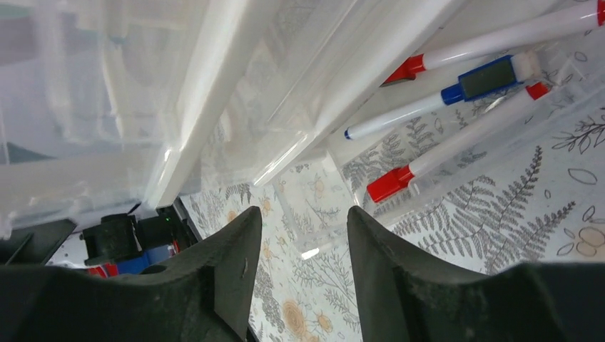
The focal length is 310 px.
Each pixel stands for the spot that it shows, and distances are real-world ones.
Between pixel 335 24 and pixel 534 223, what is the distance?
13.4 centimetres

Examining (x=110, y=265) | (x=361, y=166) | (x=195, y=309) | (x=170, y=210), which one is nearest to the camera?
(x=195, y=309)

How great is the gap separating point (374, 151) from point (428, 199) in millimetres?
49

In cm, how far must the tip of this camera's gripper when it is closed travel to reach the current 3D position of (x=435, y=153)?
8.0

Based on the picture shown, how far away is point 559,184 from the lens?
13.9cm

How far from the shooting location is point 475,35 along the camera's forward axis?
155mm

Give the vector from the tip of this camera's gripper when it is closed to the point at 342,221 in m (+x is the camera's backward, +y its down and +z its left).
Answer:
(-0.105, 0.020, -0.032)

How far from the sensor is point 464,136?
160mm

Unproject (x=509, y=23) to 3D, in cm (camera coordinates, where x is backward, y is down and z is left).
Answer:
(-14.4, -7.2, -9.6)

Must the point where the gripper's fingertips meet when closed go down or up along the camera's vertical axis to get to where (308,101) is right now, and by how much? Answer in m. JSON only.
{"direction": "up", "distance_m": 0.053}

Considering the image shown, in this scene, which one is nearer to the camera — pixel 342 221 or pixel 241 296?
pixel 241 296

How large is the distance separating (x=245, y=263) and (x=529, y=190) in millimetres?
138

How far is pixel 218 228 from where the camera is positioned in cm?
46.3

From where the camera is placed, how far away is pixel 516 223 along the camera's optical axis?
6.11 inches

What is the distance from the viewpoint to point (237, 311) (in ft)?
0.334

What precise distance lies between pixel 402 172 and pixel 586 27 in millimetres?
98

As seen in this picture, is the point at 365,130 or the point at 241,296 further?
the point at 365,130

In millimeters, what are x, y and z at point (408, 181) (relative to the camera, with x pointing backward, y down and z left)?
(-178, 4, -59)

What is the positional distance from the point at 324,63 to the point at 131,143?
3.19 inches

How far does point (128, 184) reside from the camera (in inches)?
5.55

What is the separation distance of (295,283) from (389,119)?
0.213 m

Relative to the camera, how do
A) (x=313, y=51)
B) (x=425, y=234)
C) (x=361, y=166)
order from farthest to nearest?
1. (x=361, y=166)
2. (x=425, y=234)
3. (x=313, y=51)

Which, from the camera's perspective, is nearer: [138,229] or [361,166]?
[361,166]

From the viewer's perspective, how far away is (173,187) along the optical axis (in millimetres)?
141

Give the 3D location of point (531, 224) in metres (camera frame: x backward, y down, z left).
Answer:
(-0.150, 0.024, -0.111)

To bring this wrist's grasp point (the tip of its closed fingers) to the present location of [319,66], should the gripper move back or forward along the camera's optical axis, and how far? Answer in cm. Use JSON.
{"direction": "back", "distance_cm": 2.3}

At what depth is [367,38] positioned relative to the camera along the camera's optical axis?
119mm
